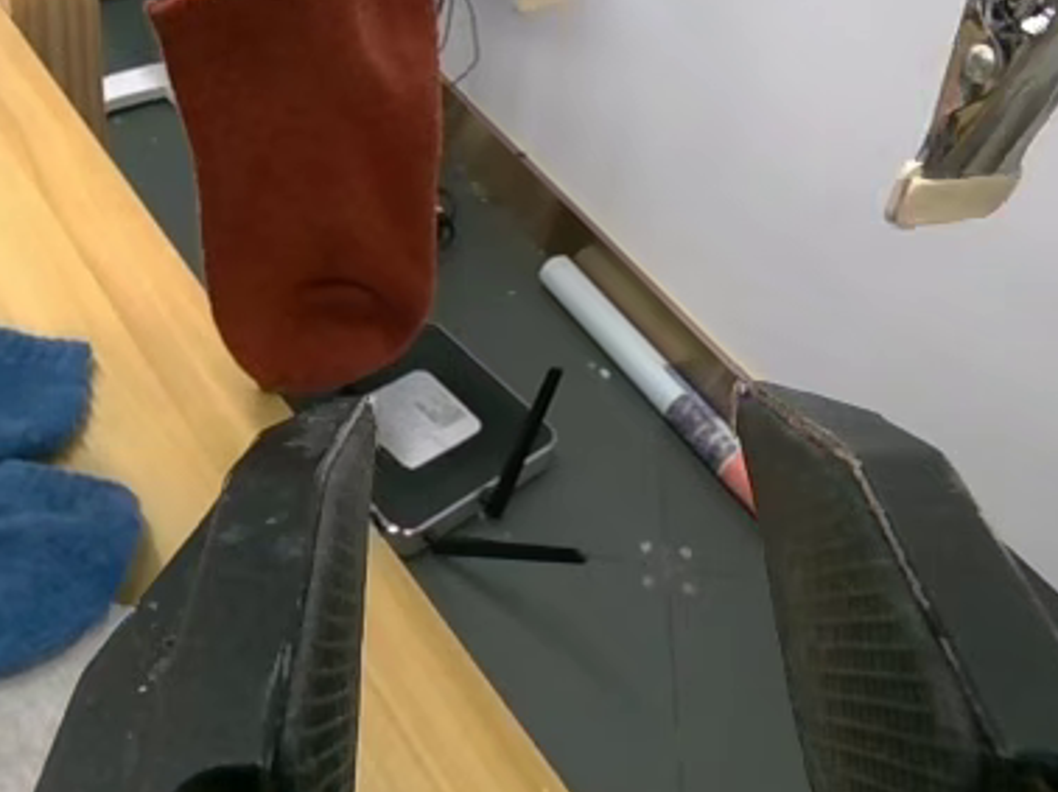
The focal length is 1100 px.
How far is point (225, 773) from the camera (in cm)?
5.9
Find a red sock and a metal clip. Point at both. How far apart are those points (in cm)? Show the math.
Red sock: pixel (295, 54), depth ≈ 30.0 cm
Metal clip: pixel (1031, 40), depth ≈ 20.3 cm
Offset in the image plane ≈ 15.4 cm
Depth offset = 30.0 − 20.3 = 9.7 cm
Straight-line distance = √(offset in the image plane² + depth offset²) = √(15.4² + 9.7²) = 18.2 cm
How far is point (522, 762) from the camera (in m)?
0.304
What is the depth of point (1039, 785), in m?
0.058
